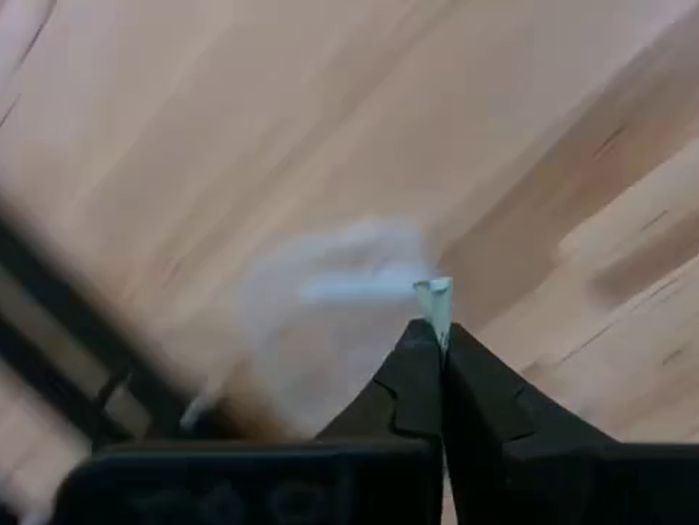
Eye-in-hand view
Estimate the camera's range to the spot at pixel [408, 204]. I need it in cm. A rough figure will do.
Depth: 23 centimeters.
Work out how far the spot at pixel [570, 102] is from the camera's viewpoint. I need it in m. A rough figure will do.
Close to 0.20 meters.
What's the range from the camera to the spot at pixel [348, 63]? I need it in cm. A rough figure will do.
Approximately 22 centimeters.
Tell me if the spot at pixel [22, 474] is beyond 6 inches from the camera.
yes
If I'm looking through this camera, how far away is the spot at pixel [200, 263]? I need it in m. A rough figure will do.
About 0.27 meters from the camera.
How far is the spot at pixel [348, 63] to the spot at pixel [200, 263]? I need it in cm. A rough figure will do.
Roughly 13 centimeters in a straight line.
